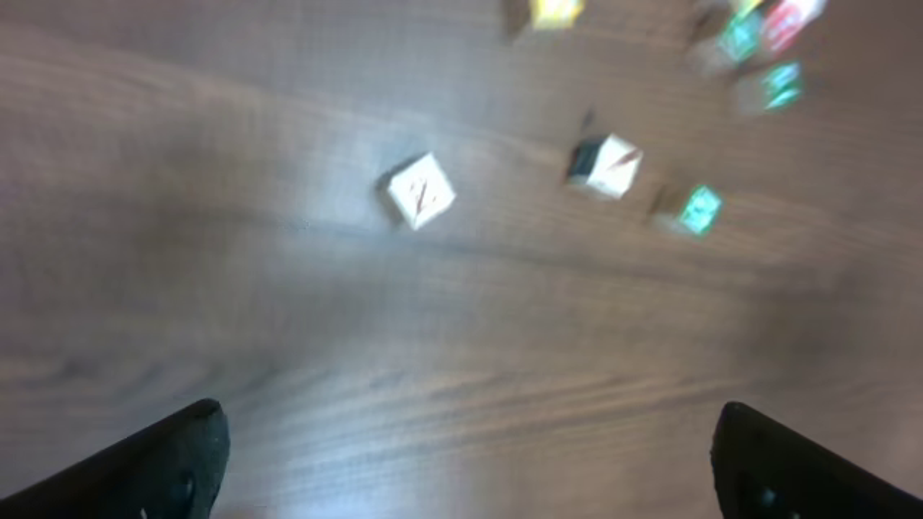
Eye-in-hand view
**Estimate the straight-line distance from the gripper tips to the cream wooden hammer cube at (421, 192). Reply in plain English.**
Distance from the fingertips to the cream wooden hammer cube at (421, 192): 19.3 cm.

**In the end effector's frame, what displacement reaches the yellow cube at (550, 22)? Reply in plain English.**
In the end effector's own frame, reaching the yellow cube at (550, 22) takes a move of 5.5 cm to the right, 7.8 cm up and 25.9 cm forward.

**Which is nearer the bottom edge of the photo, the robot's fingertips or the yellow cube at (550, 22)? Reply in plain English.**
The robot's fingertips are closer to the bottom edge than the yellow cube at (550, 22).

